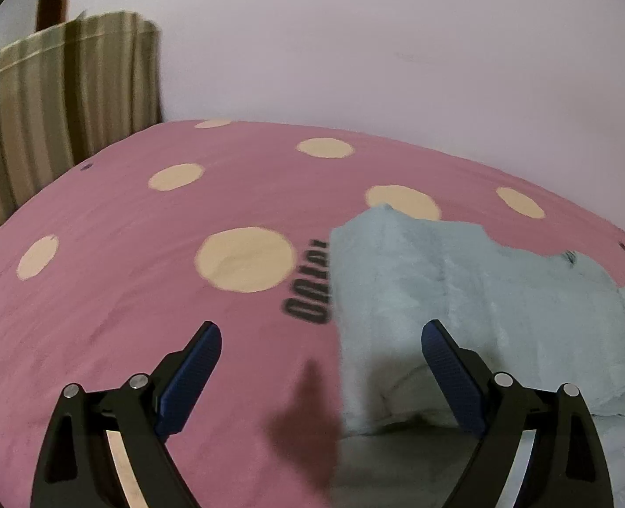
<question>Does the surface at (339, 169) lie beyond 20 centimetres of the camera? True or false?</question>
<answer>True.</answer>
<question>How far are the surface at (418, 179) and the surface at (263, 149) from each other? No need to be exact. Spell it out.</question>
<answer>Thirty centimetres.</answer>
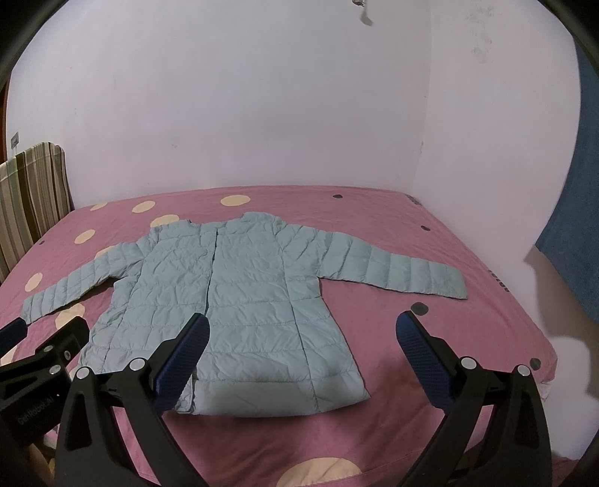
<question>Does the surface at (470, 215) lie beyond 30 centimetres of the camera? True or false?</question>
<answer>True.</answer>
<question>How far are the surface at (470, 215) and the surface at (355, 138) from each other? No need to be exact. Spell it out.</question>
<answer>Fifty-seven centimetres.</answer>
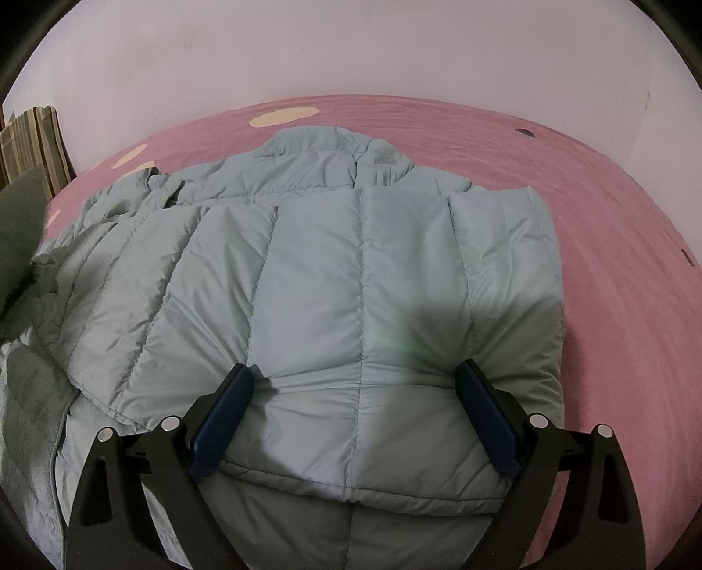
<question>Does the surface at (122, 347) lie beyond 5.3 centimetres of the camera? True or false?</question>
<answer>True.</answer>
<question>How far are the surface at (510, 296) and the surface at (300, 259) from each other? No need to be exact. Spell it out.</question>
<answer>Nine centimetres.</answer>
